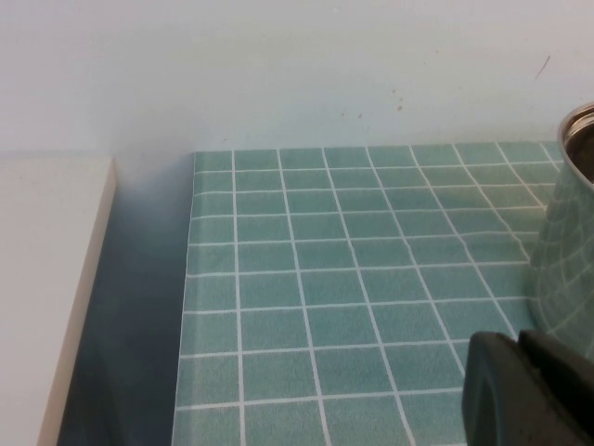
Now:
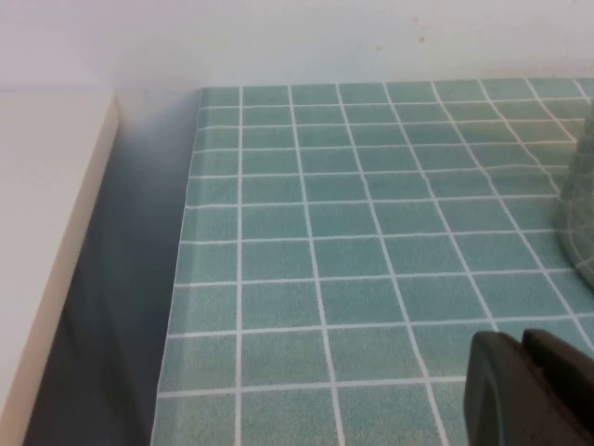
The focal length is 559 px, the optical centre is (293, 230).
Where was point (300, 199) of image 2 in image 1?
[292, 266]
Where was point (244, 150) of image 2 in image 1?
[238, 216]
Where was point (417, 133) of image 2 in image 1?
[398, 198]
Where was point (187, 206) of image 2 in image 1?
[188, 275]
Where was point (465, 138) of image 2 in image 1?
[442, 204]
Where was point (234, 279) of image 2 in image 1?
[235, 349]
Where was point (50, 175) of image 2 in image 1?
[55, 243]
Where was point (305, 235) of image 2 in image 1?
[299, 304]
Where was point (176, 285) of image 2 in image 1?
[181, 357]
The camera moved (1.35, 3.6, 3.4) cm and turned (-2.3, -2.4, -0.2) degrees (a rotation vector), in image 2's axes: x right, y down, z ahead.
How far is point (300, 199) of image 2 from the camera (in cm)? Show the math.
In image 1: (292, 266)
Lens distortion: small
Corrected for the turn = (292, 266) rotated by (2.3, 2.4, 0.2) degrees = (315, 244)
Parallax in y = 244 - 199 = 45 px
Pixels from centre = 244 - 230 = 14 px
Depth = (focal length * move down - pixels from centre * move ahead) / parallax = (559 * 3.6 - 14 * 3.4) / 45 = (2012.4 - 47.6) / 45 = 1964.8 / 45 = 43.7 cm
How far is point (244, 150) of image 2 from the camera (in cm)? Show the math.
In image 1: (238, 216)
Lens distortion: small
Corrected for the turn = (238, 216) rotated by (2.3, 2.4, 0.2) degrees = (262, 193)
Parallax in y = 193 - 150 = 43 px
Pixels from centre = 193 - 230 = -37 px
Depth = (focal length * move down - pixels from centre * move ahead) / parallax = (559 * 3.6 - (-37) * 3.4) / 43 = (2012.4 - (-125.8)) / 43 = 2138.2 / 43 = 49.7 cm
